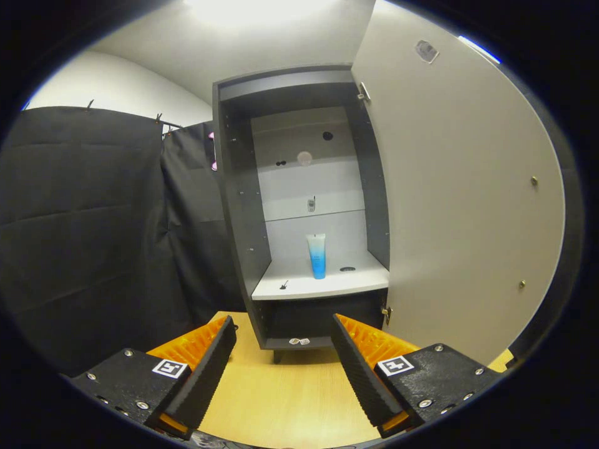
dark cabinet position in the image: <246, 206>
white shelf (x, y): <318, 285>
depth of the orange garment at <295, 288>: no orange garment in view
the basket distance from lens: not visible
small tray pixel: not in frame
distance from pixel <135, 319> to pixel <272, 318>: 693mm
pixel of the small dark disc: <347, 269>
